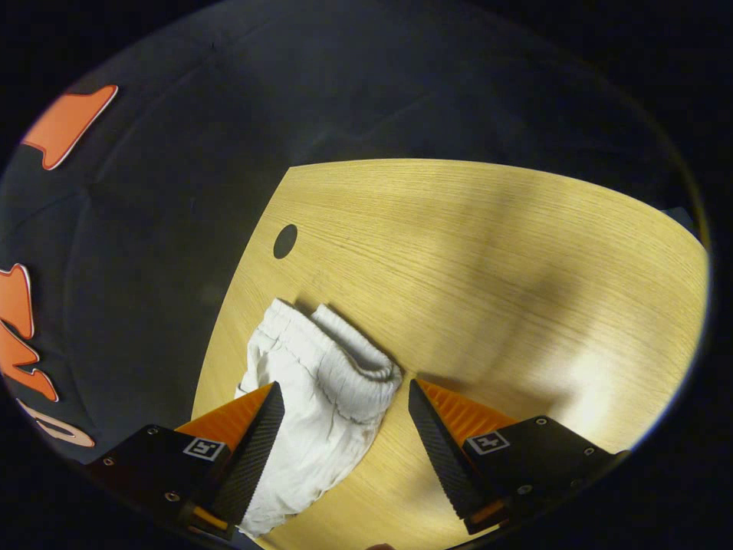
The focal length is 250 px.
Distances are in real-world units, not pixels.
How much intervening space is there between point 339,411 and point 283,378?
0.065m

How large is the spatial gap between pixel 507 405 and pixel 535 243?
0.394 ft

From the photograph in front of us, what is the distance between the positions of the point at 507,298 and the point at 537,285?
0.076ft

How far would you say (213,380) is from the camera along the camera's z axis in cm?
37.2

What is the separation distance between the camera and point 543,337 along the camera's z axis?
0.386 ft

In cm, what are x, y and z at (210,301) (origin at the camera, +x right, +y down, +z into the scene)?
(-31.3, 6.1, 42.2)

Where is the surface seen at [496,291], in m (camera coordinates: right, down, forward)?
(0.087, 0.011, 0.148)

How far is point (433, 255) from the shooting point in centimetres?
18.9

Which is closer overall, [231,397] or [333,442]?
[333,442]

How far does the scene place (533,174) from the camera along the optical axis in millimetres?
152

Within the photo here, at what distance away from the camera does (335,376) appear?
16.7cm

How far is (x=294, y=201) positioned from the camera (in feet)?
1.223

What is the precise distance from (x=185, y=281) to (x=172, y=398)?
1.202ft

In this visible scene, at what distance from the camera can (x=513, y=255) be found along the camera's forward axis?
0.487ft

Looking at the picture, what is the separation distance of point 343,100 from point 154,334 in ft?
2.159

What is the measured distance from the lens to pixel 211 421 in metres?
0.075

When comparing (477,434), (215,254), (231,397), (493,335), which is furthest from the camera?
(215,254)

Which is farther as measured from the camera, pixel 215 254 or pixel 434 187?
pixel 215 254

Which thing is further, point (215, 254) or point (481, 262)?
point (215, 254)

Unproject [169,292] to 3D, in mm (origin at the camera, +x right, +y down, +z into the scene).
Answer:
(-376, 36, 360)

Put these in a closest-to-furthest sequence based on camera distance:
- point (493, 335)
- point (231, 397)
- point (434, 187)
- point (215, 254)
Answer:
1. point (493, 335)
2. point (434, 187)
3. point (231, 397)
4. point (215, 254)

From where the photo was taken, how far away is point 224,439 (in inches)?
2.48

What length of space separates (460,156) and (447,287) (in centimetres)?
46.2
